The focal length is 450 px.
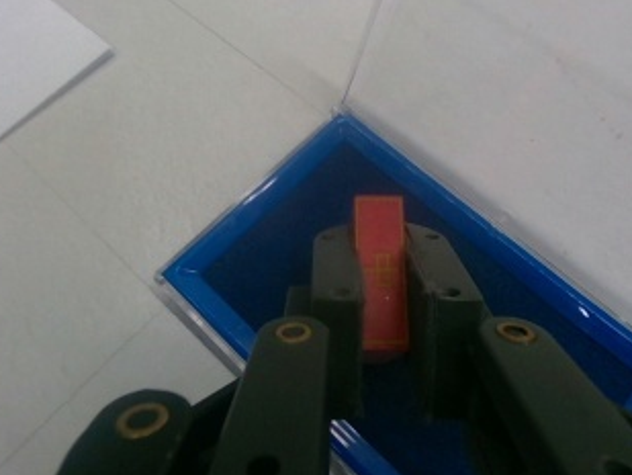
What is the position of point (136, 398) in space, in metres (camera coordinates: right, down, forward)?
(-0.025, 0.022, 0.062)

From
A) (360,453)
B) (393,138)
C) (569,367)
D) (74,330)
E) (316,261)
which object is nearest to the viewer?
(569,367)

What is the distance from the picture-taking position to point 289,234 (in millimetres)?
140

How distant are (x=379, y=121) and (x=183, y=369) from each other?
0.374 feet

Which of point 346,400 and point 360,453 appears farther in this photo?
point 360,453

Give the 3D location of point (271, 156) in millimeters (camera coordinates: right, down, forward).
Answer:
(-17, -31, 170)

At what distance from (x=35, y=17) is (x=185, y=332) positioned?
15.7 cm

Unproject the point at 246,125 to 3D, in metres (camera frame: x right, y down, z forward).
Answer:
(-0.027, -0.044, 0.175)

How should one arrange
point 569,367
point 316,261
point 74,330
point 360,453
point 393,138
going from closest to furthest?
point 569,367
point 316,261
point 360,453
point 74,330
point 393,138

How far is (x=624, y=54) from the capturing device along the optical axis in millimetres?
180

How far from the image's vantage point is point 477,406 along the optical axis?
7.1 centimetres

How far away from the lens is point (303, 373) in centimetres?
6.2

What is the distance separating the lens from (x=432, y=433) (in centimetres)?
11.9

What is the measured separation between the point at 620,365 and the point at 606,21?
0.151 meters

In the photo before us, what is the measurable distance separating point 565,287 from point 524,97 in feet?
0.280

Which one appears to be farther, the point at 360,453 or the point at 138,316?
the point at 138,316

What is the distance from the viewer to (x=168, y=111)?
0.178 meters

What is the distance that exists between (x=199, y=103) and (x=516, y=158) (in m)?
0.125

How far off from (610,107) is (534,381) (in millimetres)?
161

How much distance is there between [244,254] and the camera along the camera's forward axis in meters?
0.138

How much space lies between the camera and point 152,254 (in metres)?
0.158

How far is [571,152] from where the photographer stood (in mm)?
165
